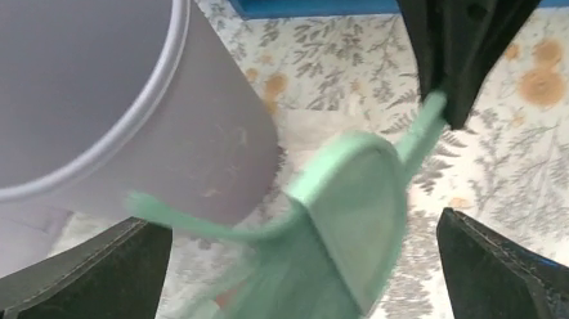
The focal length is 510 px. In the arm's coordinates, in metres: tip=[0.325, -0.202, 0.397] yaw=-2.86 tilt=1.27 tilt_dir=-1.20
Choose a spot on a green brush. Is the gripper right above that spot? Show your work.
Green brush: at (314, 270)
Going straight down, the gripper lands at: (344, 254)
Error right in the image ~ -0.010 m
Error up in the image ~ -0.008 m
Image right, in the arm's axes = (cos(yaw), sin(yaw)) = (cos(-2.86), sin(-2.86)) = (-0.961, -0.278)
Image up, in the arm's axes = (-sin(yaw), cos(yaw)) = (0.278, -0.961)
Move = error right * image right + error up * image up = -0.010 * (-0.961, -0.278) + (-0.008) * (0.278, -0.961) = (0.007, 0.010) m
Target = tip + move = (0.325, -0.202) + (0.007, 0.010) = (0.332, -0.192) m
Length of the move = sqrt(0.007**2 + 0.010**2) = 0.012 m
Lined up (within 0.02 m)? 0.012 < 0.02, so yes
